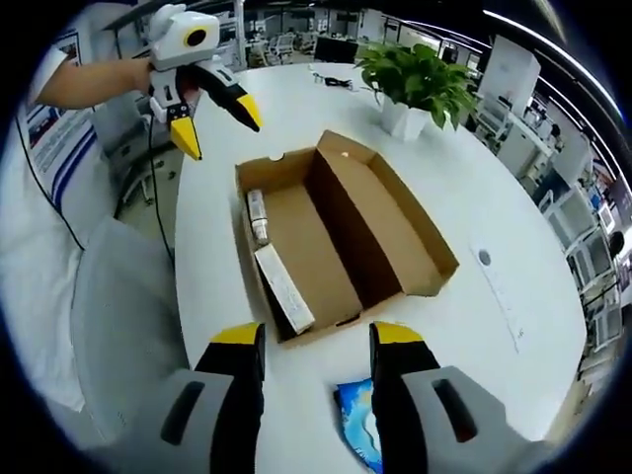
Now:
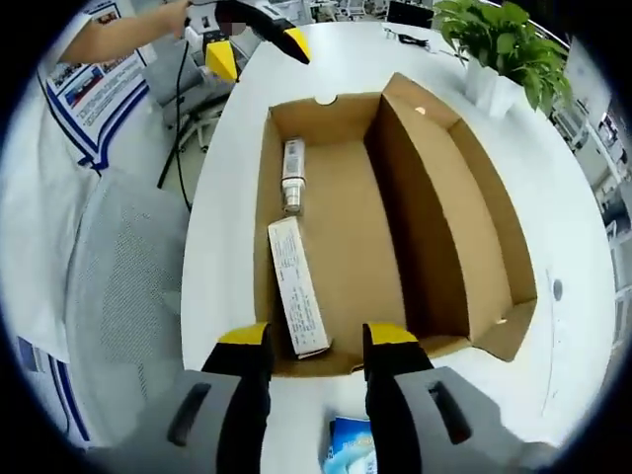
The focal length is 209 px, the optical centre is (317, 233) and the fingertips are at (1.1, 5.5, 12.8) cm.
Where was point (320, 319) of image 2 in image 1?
[304, 303]
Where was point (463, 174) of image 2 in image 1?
[382, 193]
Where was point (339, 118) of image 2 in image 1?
[286, 169]
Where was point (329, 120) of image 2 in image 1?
[279, 172]
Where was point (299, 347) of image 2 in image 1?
[296, 325]
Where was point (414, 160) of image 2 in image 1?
[343, 194]
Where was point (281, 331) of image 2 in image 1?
[278, 321]
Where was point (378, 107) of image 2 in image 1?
[314, 157]
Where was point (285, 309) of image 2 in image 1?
[280, 302]
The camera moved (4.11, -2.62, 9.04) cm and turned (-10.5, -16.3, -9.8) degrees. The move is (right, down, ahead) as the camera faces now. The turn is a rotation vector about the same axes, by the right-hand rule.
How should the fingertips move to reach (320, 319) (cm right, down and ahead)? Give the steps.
In image 1: (304, 303)
Lens distortion: small
Corrected for the turn = (304, 303) rotated by (10.5, 16.3, 9.8) degrees = (355, 265)
Parallax in y = 265 - 319 = -54 px
Pixels from centre = 265 - 233 = 32 px
Depth = (focal length · move down - pixels from centre · move ahead) / parallax = (209 · (-2.62) - 32 · 9.04) / (-54) = (-547.58 - 289.28) / (-54) = -836.86 / (-54) = 15.5 cm
Right of the camera ≈ 0.3 cm
Down from the camera ≈ 6.8 cm
From the fingertips = (right, down, depth) - fingertips = (0.3, 6.8, 15.5) - (1.1, 5.5, 12.8) = (-0.8, 1.3, 2.7) cm
Would closing now pinch that exact spot? no
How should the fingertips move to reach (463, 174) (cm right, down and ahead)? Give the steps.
In image 1: (382, 193)
Lens distortion: too large to triangulate
Estimated depth ≈ 21.9 cm
Right of the camera ≈ 19.5 cm
Down from the camera ≈ -7.8 cm
From the fingertips = (right, down, depth) - fingertips = (19.5, -7.8, 21.9) - (1.1, 5.5, 12.8) = (18.4, -13.3, 9.1) cm
Would closing now pinch that exact spot? no
